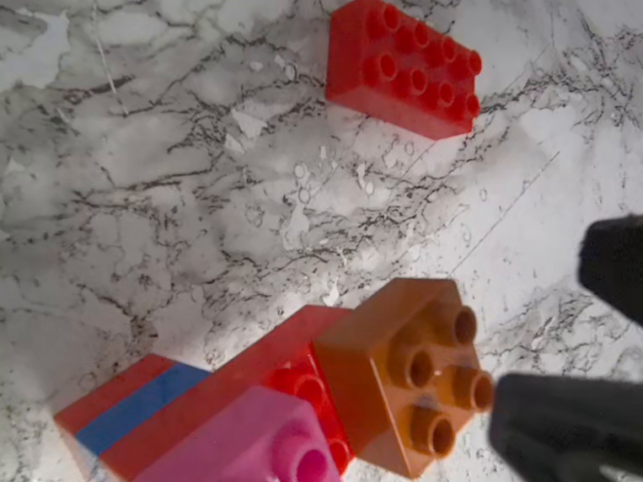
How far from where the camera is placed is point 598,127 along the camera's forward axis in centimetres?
33.0

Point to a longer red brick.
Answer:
(227,392)

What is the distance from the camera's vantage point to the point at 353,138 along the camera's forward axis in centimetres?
20.8

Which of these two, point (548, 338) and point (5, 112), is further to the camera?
point (548, 338)

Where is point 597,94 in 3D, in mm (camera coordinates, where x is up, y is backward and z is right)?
(76, -329, 153)

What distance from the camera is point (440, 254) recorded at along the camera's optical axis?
0.240m

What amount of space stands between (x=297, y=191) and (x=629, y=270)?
102 millimetres

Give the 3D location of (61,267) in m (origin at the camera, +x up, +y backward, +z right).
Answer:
(-0.007, -0.142, -0.067)

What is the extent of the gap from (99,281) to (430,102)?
129 mm

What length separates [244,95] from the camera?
179 millimetres

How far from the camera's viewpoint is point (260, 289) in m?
0.181

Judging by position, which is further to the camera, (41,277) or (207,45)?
(207,45)

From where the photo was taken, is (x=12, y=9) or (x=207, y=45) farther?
(x=207, y=45)

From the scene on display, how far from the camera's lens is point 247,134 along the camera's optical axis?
179mm

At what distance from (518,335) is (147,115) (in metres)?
0.202

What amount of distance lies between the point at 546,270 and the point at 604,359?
0.082 m

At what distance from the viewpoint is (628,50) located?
0.353 meters

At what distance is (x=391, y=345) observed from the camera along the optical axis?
0.117m
